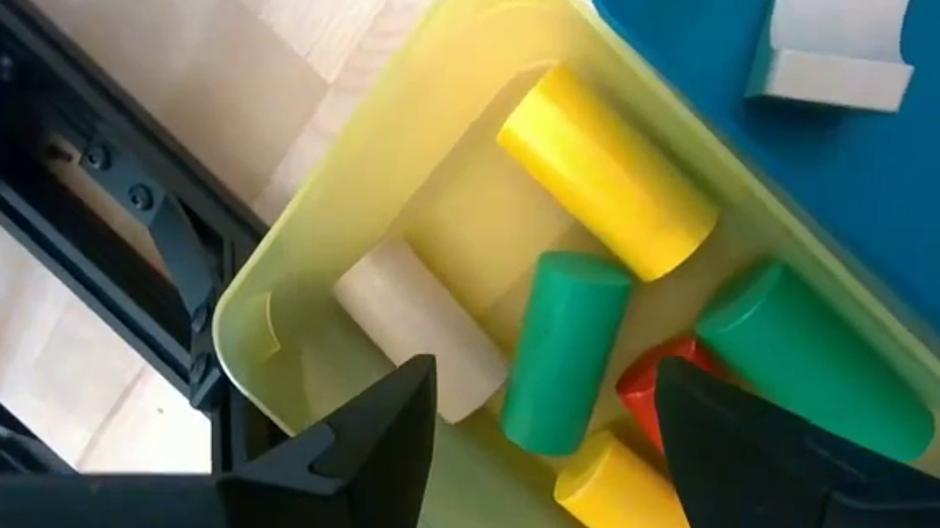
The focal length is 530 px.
Q1. If I'm looking through this camera, how far away is the yellow plastic tray? Reply in plain English.
A1. 7.0 in from the camera.

Q2. If I'm looking through this camera, how far away is the green cylinder located at (x=581, y=286)? Reply in plain English.
A2. 6.0 in from the camera.

Q3. What's the biggest dimension of the green cylinder located at (x=581, y=286)? Reply in plain English.
A3. 2.6 in.

Q4. 2 in of clearance, enough for the green cylinder located at (x=581, y=286)?
A4. Yes.

